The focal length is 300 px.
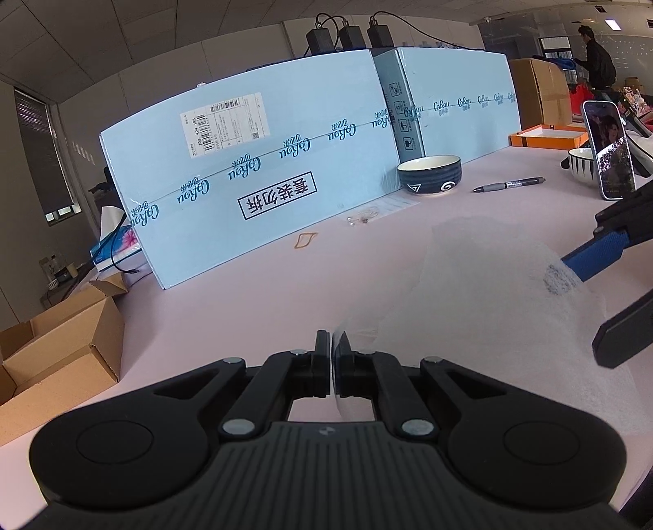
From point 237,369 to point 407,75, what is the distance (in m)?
0.609

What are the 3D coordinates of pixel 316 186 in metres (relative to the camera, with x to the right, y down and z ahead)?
(-0.018, -0.133, 0.502)

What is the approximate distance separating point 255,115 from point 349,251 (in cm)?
25.9

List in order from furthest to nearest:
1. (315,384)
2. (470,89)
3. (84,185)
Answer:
1. (84,185)
2. (470,89)
3. (315,384)

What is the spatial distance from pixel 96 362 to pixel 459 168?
1.876 feet

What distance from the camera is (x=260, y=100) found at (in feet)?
1.375

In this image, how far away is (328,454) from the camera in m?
0.052

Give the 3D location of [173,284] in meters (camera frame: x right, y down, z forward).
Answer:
(-0.251, 0.031, 0.454)

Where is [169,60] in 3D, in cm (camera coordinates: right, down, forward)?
(-211.2, -275.0, 301.6)

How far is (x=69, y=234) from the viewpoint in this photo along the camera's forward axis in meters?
2.499

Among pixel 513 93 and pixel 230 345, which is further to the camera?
pixel 513 93

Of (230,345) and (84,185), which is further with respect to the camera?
(84,185)

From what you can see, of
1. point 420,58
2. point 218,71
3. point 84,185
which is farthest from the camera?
point 218,71

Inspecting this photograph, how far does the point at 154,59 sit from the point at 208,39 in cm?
80.7

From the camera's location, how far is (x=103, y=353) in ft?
0.827

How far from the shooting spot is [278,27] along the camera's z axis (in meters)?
3.460

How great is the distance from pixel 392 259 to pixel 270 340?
0.158m

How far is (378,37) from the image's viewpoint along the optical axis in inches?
22.50

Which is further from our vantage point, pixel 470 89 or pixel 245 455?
pixel 470 89

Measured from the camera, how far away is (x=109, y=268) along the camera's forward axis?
0.583m

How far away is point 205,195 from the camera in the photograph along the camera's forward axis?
0.436m

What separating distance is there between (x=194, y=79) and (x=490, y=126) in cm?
402.9

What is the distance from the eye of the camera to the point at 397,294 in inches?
10.69
